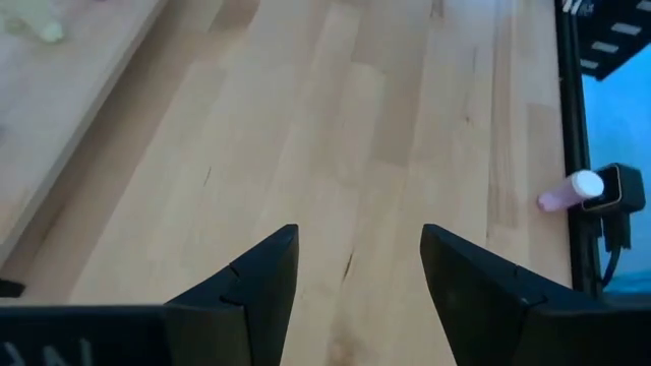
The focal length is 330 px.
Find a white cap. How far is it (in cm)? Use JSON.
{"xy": [586, 179], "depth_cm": 31.6}
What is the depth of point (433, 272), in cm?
9.3
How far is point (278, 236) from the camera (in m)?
0.094
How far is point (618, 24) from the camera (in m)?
0.588
